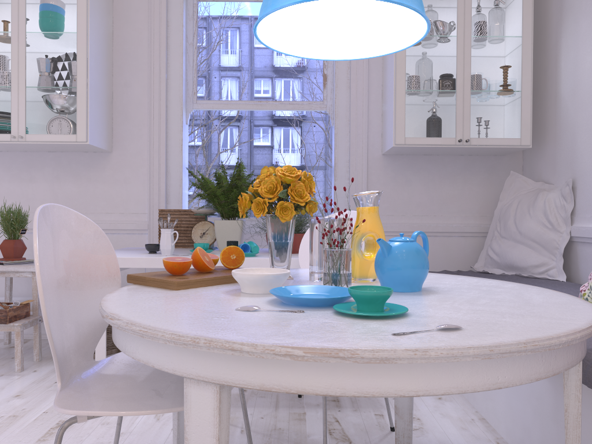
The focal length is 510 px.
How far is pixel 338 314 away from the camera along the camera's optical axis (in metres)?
0.98

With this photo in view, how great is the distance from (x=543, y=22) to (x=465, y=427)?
2497 mm

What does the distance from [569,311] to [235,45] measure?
120 inches

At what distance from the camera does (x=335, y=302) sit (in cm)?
107

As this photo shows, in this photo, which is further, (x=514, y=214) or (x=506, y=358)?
(x=514, y=214)

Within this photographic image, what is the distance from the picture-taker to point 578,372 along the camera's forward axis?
1.00 metres

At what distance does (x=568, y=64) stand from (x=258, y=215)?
2.33m

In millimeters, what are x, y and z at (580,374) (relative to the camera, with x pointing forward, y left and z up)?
(1002, -556, -298)

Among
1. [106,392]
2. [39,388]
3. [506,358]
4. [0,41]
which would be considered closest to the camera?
[506,358]

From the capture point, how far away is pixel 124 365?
4.33 ft

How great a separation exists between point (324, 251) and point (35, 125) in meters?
2.43

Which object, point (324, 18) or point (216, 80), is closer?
point (324, 18)

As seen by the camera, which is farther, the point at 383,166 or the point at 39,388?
the point at 383,166

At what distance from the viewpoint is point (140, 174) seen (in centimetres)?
342

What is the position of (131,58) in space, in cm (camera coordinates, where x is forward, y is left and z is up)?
(341, 109, 109)

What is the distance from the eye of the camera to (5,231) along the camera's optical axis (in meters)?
2.90

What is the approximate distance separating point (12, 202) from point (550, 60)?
3.53 meters

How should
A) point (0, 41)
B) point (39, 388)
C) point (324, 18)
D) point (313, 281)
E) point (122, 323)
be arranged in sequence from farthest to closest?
1. point (0, 41)
2. point (39, 388)
3. point (324, 18)
4. point (313, 281)
5. point (122, 323)

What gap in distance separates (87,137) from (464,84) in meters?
2.25

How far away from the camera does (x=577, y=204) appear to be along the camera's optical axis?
9.05 ft

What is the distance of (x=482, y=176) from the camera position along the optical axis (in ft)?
11.2

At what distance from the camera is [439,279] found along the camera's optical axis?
61.3 inches

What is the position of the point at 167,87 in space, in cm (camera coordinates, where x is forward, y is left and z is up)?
(345, 86, 91)
